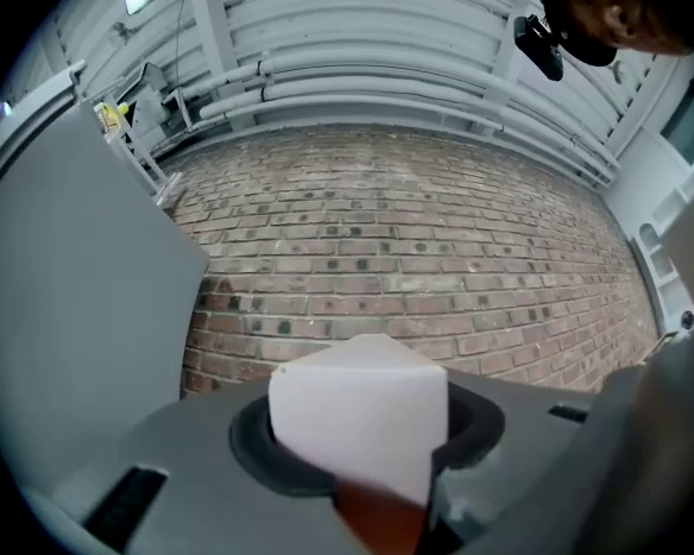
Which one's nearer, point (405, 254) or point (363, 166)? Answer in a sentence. Point (405, 254) is closest.
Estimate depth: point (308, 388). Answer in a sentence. That's 7 cm.
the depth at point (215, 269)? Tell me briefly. 52 cm or so.
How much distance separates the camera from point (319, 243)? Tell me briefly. About 54 cm.
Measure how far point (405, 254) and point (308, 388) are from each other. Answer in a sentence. I'd say 49 cm.
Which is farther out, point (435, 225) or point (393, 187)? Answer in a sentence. Point (393, 187) is farther.
